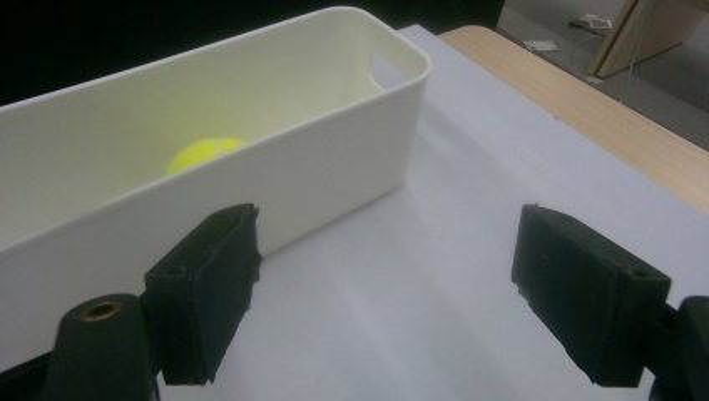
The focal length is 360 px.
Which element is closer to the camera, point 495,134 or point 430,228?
point 430,228

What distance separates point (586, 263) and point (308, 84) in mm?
230

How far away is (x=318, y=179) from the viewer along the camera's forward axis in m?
0.20

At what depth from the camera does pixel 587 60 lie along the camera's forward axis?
156.6 cm

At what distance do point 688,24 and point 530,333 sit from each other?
2.03 meters

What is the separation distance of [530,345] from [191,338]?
0.19 m

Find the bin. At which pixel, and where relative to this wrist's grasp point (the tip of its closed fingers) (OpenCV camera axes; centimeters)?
(335, 142), offset (-1.9, -3.6, 7.7)

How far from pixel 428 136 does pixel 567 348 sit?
0.788 ft

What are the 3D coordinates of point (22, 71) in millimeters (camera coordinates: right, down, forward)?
(-819, -320, 895)

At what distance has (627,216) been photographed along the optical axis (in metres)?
0.25

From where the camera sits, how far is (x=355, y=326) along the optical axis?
0.21m

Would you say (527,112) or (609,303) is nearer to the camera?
(609,303)

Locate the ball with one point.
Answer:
(201,152)

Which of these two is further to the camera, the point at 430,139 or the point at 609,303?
the point at 430,139

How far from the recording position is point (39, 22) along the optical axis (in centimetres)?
84.0

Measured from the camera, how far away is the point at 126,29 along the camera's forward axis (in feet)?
3.06

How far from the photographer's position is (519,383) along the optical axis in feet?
0.61

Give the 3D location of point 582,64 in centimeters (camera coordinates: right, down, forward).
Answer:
(98.3, -58.5, 155.1)

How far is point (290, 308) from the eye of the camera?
21.4 centimetres
